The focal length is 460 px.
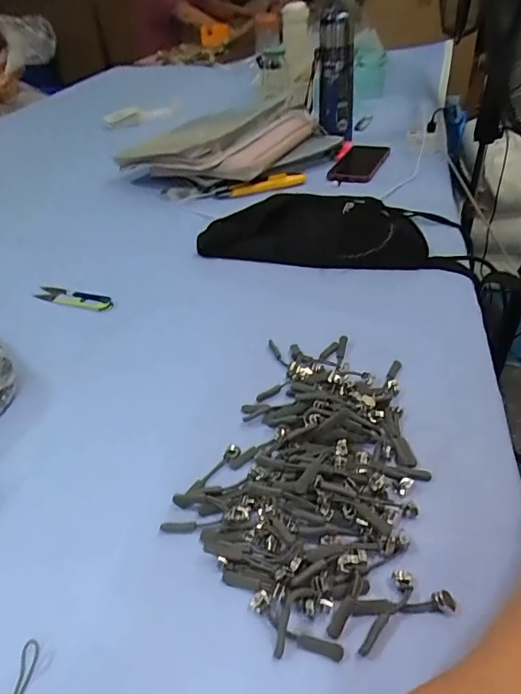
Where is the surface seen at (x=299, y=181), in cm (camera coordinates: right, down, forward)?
(6.6, -28.2, 78.9)

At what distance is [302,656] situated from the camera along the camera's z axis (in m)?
0.262

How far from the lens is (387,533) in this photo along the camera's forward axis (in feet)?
1.001

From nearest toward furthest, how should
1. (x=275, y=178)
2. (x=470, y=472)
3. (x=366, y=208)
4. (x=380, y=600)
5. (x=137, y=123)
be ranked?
(x=380, y=600) < (x=470, y=472) < (x=366, y=208) < (x=275, y=178) < (x=137, y=123)

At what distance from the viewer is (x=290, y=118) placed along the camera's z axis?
2.754ft

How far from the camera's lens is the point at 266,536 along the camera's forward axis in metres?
0.310

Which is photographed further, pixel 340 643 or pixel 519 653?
pixel 340 643

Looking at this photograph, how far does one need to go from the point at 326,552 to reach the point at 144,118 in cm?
107.1

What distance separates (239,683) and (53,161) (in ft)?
4.296

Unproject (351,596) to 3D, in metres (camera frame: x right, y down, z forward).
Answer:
(0.055, 0.151, 0.281)

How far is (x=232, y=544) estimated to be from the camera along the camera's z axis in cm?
31.1

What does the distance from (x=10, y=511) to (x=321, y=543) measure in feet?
0.826

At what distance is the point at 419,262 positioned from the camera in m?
0.565

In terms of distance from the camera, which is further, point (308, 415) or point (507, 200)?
point (507, 200)

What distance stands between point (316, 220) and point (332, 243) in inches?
1.43

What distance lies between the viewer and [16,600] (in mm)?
328

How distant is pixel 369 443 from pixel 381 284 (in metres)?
0.257

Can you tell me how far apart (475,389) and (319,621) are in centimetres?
26.0

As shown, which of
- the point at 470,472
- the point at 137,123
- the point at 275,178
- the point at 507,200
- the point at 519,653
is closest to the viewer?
the point at 519,653

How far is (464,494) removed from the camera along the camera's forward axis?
13.18 inches

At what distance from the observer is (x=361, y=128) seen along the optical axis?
1025 millimetres

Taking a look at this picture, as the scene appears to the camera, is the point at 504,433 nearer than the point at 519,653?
No

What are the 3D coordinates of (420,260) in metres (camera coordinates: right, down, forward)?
(0.195, -0.105, 0.564)
